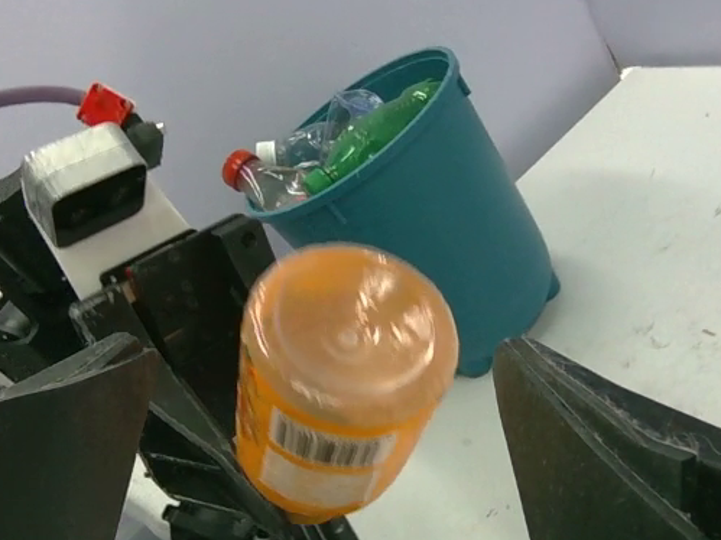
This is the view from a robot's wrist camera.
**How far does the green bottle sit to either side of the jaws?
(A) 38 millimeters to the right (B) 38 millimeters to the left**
A

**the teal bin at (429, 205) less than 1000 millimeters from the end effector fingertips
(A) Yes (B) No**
A

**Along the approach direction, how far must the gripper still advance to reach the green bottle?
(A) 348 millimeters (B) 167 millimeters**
A

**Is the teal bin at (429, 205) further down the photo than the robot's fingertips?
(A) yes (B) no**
B

